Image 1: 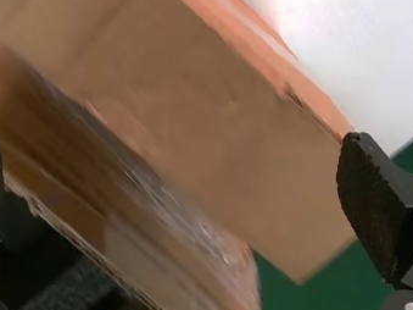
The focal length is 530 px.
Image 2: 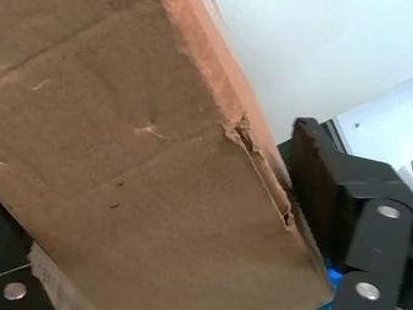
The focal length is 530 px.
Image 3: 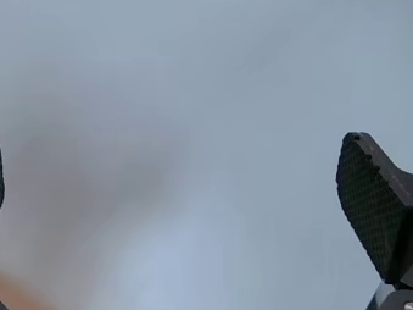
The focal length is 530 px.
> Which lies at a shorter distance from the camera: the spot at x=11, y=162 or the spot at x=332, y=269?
the spot at x=11, y=162
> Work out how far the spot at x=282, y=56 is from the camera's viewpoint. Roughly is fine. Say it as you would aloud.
forty-eight centimetres
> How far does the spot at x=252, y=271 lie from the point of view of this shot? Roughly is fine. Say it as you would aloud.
forty-seven centimetres
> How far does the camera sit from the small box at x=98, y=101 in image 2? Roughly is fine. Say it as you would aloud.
ten centimetres
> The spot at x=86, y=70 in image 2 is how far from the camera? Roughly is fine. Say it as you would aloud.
ten centimetres
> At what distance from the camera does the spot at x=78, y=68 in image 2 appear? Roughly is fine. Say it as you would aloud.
ten centimetres
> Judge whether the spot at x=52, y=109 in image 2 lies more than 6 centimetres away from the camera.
yes
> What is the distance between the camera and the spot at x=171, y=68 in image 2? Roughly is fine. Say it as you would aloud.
ten centimetres
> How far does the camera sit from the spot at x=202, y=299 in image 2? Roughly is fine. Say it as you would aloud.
fourteen centimetres
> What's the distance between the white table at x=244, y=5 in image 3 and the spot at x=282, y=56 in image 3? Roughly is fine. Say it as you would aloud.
six centimetres
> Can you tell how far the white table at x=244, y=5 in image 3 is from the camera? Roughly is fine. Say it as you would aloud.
forty-seven centimetres
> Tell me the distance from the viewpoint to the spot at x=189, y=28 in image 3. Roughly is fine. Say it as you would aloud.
forty-six centimetres
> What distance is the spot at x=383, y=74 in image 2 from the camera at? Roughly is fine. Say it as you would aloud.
forty centimetres
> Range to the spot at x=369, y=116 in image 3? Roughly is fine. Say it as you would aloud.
fifty-one centimetres
